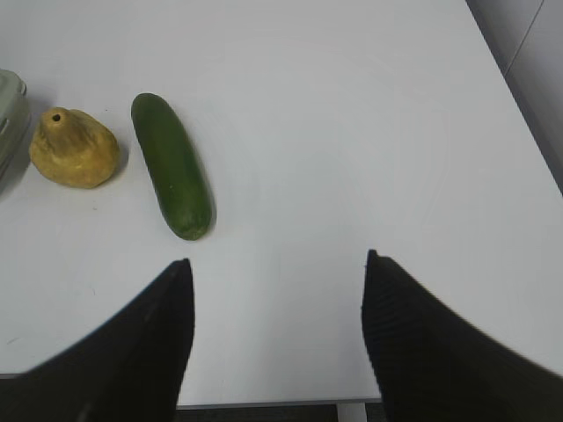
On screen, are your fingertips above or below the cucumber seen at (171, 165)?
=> In the image, the fingertips are below the cucumber seen at (171, 165).
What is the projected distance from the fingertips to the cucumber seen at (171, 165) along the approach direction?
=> It's 24.8 centimeters.
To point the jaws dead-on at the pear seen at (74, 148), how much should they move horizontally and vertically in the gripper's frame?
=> It's 16.3 centimeters left and 3.9 centimeters down.
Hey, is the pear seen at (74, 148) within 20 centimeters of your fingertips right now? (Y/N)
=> N
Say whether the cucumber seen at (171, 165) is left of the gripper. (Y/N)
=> Y
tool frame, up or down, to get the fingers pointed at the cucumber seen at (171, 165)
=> You'd move down.
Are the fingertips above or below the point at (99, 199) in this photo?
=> The fingertips appear below the point at (99, 199) in the photo.
